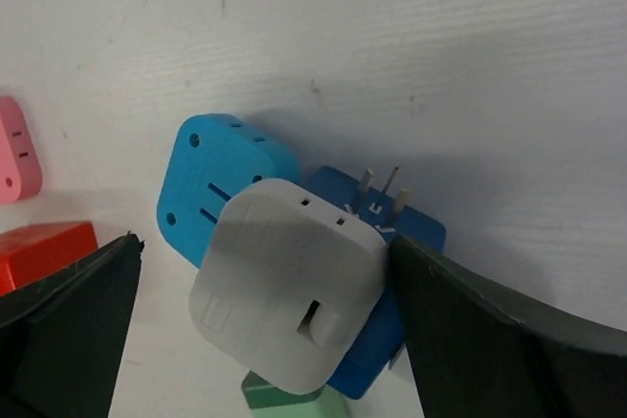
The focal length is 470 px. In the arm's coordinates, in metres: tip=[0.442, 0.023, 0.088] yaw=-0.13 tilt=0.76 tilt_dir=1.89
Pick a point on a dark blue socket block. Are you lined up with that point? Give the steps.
Dark blue socket block: pixel (363, 361)
Going straight down, the gripper lands at: (264, 246)
Offset right in the picture ≈ 0.030 m
Offset up in the picture ≈ -0.044 m
Picture right, in the arm's axes = (cos(yaw), sin(yaw)) = (cos(-0.13), sin(-0.13)) = (0.992, -0.130)
Picture up, in the arm's axes = (-sin(yaw), cos(yaw)) = (0.130, 0.992)
Move = offset right × picture right + offset up × picture up = 0.030 × (0.992, -0.130) + (-0.044) × (0.130, 0.992) = (0.024, -0.048) m
Target = tip + move = (0.442, 0.023) + (0.024, -0.048) = (0.466, -0.025) m
Length of the move = √(0.024² + (-0.048)²) = 0.054 m
Lined up (within 0.02 m)? 0.054 ≥ 0.02, so no
